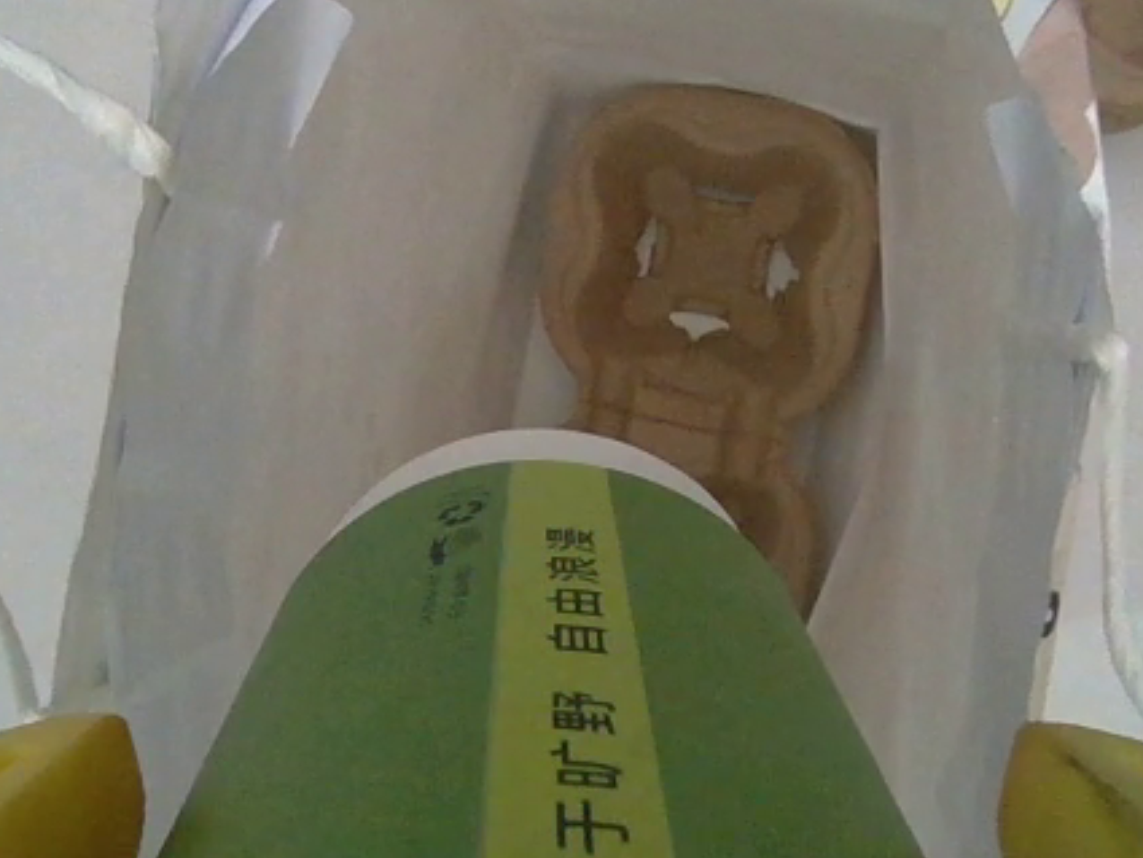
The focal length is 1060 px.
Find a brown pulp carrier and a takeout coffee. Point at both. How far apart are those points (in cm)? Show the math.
Brown pulp carrier: at (711, 275), depth ≈ 37.5 cm
Takeout coffee: at (563, 773), depth ≈ 7.1 cm
Offset across the image ≈ 8.7 cm
Depth offset = 37.5 − 7.1 = 30.4 cm
Straight-line distance = √(offset across the image² + depth offset²) = √(8.7² + 30.4²) = 31.6 cm
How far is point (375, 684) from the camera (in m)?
0.082
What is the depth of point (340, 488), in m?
0.238
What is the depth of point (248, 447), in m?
0.192
